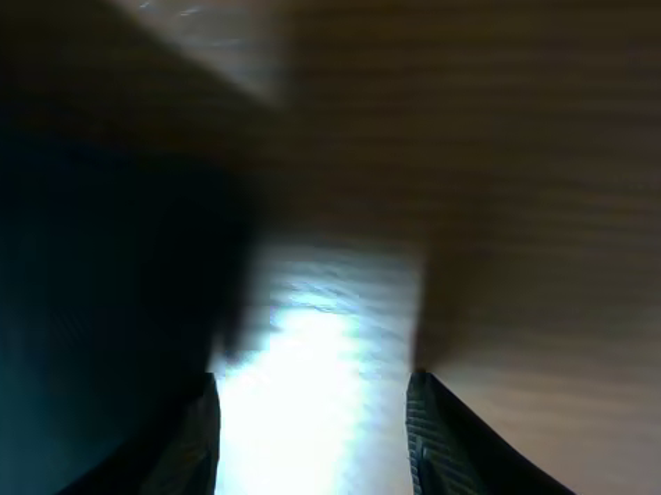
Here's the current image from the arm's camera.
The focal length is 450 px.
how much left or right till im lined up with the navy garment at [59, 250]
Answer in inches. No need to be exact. left: 2
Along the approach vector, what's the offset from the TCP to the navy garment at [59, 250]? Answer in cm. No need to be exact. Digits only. 1
